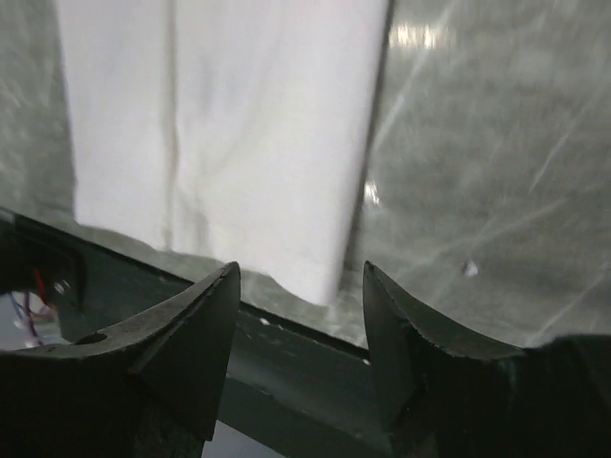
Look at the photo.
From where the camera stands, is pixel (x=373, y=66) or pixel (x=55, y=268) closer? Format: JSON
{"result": "pixel (x=373, y=66)"}
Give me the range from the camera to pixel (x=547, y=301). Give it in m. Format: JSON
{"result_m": 0.186}
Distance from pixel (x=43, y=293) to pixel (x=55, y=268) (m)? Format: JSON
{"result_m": 0.047}
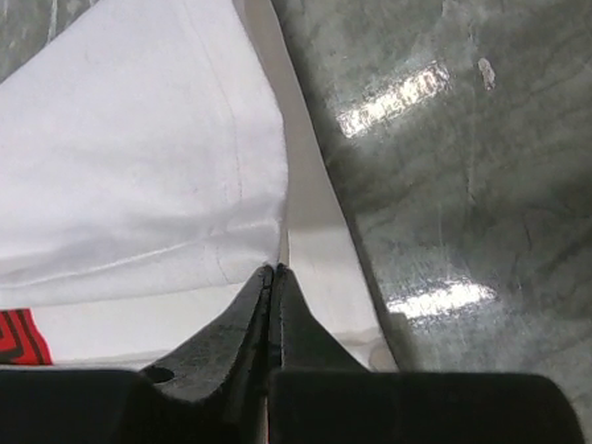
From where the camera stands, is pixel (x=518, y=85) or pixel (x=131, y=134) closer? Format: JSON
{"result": "pixel (x=518, y=85)"}
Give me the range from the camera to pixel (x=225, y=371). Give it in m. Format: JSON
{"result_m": 0.077}
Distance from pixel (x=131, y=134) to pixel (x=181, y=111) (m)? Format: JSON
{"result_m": 0.033}
